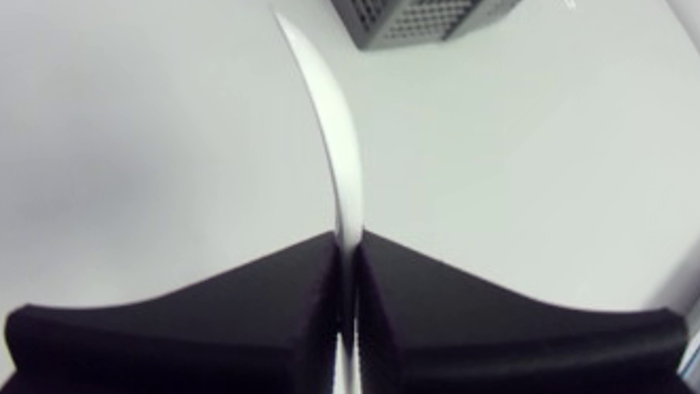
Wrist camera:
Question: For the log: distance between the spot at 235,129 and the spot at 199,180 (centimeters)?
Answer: In the real scene, the spot at 235,129 and the spot at 199,180 are separated by 3cm, point to point.

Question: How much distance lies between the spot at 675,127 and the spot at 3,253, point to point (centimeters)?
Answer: The distance from the spot at 675,127 to the spot at 3,253 is 56cm.

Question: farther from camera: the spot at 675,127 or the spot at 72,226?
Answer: Seen from the camera, of the spot at 675,127 and the spot at 72,226 the further one is the spot at 675,127.

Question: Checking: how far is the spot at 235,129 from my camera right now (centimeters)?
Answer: The camera is separated from the spot at 235,129 by 24cm.

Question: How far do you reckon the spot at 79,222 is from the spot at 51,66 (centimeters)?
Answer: The distance of the spot at 79,222 from the spot at 51,66 is about 9cm.

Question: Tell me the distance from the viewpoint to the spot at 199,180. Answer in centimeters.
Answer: The scene depth at the spot at 199,180 is 23cm.

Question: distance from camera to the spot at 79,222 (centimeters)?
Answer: The spot at 79,222 is at a depth of 20cm.

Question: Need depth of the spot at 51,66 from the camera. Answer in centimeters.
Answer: The spot at 51,66 appears at a camera distance of 21cm.

